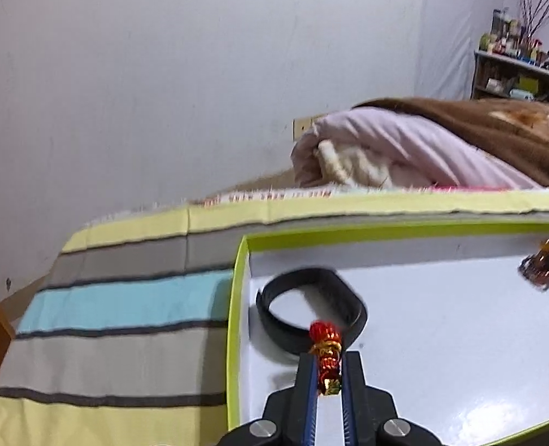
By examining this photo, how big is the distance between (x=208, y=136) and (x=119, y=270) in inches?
38.73

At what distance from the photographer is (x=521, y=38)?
1662mm

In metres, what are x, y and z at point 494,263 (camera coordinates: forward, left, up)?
(0.218, -0.169, -0.027)

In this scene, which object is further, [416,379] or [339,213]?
[339,213]

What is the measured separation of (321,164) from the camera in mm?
604

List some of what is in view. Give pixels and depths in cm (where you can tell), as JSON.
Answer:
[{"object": "black band", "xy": [312, 307]}, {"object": "green-rimmed tray", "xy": [237, 315], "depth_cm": 16.4}, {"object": "red-and-gold knotted charm", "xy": [326, 356], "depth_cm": 11.9}]

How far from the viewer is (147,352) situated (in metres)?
0.179

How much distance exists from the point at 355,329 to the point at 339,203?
0.158m

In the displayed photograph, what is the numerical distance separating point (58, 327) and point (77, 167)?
3.016ft

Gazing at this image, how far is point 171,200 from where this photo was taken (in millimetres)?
1182

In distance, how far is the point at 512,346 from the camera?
154 mm

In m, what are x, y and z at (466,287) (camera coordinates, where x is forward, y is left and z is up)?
(0.200, -0.132, -0.042)

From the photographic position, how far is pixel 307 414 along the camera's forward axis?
0.244ft

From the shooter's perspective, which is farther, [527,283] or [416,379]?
[527,283]

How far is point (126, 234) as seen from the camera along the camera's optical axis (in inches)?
11.46

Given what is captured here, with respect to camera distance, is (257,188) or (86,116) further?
(257,188)

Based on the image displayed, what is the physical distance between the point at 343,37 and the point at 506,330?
4.591 feet

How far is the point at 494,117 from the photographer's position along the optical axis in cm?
56.3
